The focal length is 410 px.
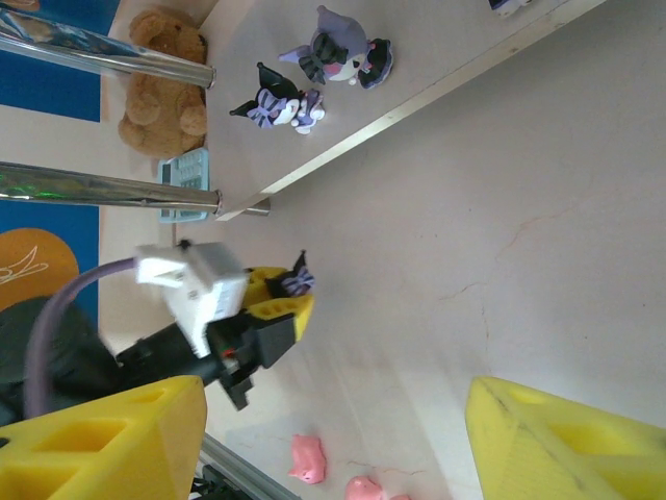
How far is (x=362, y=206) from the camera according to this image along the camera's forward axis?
374 millimetres

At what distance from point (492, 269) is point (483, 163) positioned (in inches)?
2.85

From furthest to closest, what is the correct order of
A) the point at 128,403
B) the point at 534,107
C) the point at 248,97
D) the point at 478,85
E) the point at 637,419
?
the point at 248,97 → the point at 478,85 → the point at 534,107 → the point at 637,419 → the point at 128,403

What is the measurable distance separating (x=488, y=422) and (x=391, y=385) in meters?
0.270

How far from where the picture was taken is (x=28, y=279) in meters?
0.703

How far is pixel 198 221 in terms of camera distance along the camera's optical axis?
2.319 feet

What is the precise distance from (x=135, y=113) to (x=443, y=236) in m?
0.525

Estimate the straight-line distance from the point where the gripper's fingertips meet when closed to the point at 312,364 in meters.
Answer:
0.348

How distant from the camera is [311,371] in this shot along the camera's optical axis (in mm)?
432

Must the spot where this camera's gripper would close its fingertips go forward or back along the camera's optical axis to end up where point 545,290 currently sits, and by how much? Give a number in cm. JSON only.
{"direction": "forward", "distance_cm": 14.9}

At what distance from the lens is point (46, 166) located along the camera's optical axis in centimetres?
73.4

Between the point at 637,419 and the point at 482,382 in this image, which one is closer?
the point at 482,382

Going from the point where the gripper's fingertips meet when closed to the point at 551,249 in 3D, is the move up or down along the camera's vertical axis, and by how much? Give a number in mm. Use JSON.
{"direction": "up", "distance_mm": 34}

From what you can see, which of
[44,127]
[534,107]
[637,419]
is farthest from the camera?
[44,127]

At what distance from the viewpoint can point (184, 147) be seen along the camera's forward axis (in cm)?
69.8

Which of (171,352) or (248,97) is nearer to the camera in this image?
(171,352)

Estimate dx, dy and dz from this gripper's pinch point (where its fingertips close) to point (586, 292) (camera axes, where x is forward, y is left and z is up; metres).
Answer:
(0.131, -0.140, 0.010)

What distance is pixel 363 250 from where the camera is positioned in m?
0.372

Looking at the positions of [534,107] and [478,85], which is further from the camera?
[478,85]

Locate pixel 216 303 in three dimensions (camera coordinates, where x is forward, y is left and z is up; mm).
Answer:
(264, 74, -35)

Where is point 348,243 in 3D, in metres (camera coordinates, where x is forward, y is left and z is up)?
(0.390, -0.016, 0.006)

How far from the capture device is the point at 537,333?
246 mm

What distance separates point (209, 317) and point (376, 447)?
0.630 feet

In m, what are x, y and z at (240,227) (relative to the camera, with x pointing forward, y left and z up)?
(0.574, 0.127, 0.031)

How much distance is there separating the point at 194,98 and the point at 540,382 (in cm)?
63.1

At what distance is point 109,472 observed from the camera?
5.7cm

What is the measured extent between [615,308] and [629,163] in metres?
0.077
